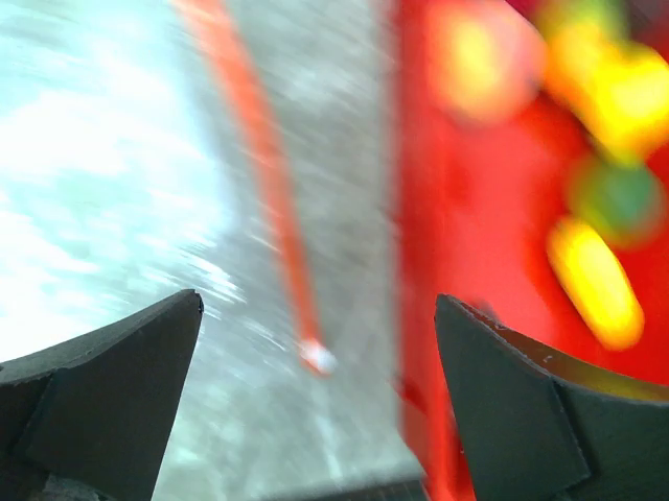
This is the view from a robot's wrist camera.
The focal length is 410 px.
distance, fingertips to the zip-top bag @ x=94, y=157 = 0.187 m
